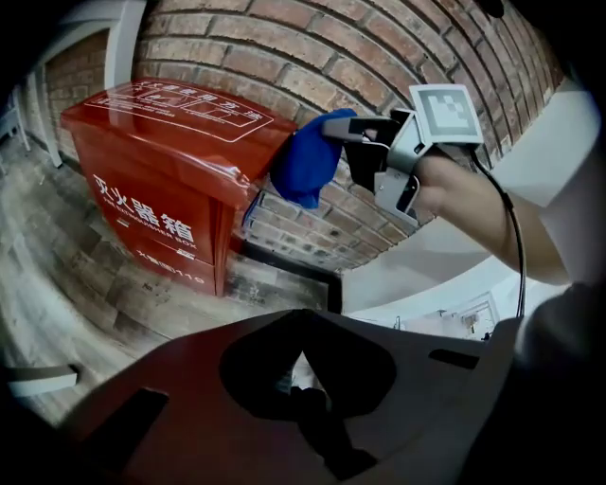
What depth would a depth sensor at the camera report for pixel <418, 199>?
134 millimeters
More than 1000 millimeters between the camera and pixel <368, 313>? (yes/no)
No
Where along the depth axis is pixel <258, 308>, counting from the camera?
531 millimeters
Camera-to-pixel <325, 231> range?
472 millimeters
